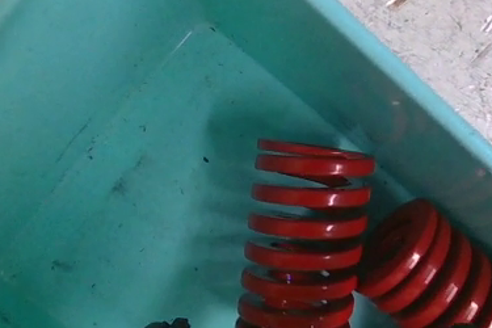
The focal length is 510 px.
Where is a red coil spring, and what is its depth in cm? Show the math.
Pixel: (297, 306)
Edges: (245, 247), (356, 262)
Apparent size = √((356 − 245)² + (262 − 247)²) = 112 px
Physical size ≈ 2.6 cm
Distance = focal length × physical size / apparent size = 510 × 2.6 / 112 = 11.8 cm
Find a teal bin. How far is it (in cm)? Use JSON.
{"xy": [72, 175], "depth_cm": 13.6}
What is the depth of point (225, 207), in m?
0.142
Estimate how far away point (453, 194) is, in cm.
10.9
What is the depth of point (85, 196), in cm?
13.7
